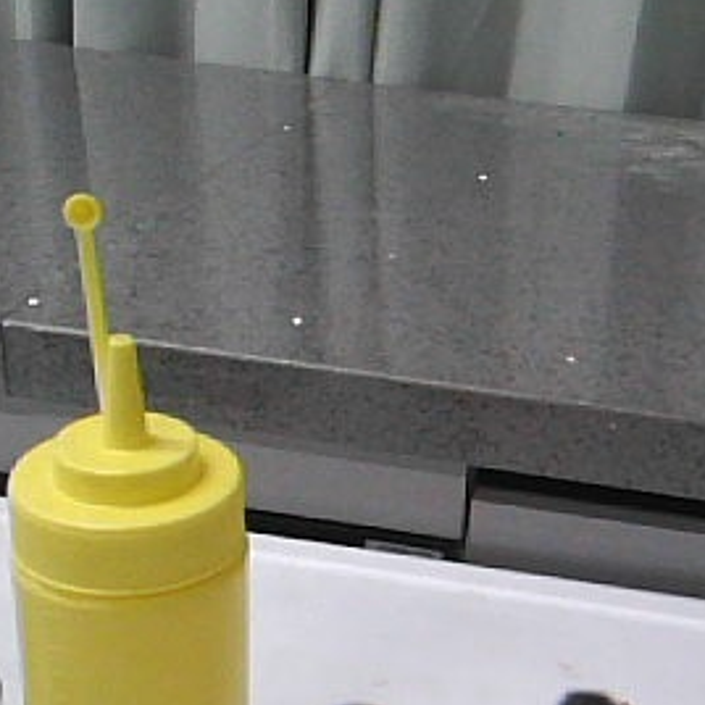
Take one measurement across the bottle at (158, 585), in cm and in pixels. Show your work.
Actual size ≈ 5.8 cm
Endpoints: (18, 592), (246, 582)
Size in the image = √((246 − 18)² + (592 − 582)²) = 228 px
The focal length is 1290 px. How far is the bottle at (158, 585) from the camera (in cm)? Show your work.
Depth = focal length × actual size / size in the image = 1290 × 5.8 / 228 = 32.8 cm
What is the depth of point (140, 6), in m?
1.18
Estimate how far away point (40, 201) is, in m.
0.77
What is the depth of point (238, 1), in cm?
114.8
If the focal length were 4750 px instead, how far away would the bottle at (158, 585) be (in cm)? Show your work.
Depth = focal length × actual size / size in the image = 4750 × 5.8 / 228 = 120.8 cm
